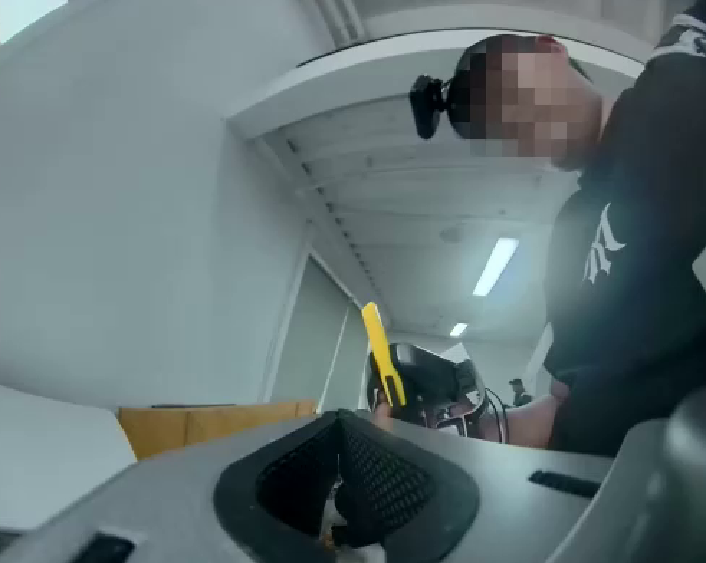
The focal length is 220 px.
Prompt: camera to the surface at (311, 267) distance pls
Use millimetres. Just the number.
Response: 2366

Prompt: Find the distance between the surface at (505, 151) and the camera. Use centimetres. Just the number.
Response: 129.4

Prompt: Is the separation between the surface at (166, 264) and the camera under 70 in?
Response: Yes

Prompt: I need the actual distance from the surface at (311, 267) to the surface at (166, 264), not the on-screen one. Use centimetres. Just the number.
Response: 159.1

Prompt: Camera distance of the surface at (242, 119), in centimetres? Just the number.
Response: 109.8

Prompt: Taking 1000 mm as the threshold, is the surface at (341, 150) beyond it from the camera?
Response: Yes

